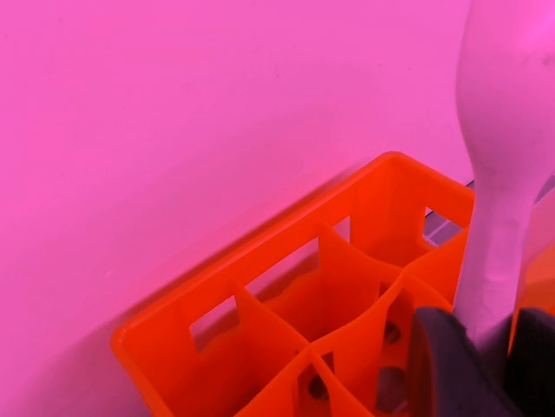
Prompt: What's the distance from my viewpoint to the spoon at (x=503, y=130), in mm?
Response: 102 mm

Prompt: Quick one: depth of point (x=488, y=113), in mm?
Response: 102 mm

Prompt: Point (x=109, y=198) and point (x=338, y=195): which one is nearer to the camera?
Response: Point (x=109, y=198)

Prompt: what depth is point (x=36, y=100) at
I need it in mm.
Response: 199 mm

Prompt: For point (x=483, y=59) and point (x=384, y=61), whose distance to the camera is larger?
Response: Point (x=384, y=61)

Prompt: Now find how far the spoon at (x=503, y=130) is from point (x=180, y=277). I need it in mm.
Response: 223 mm

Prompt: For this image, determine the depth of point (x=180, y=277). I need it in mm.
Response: 296 mm

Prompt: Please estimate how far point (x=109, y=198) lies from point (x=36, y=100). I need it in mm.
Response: 55 mm

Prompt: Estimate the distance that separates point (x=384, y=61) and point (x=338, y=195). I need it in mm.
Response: 90 mm

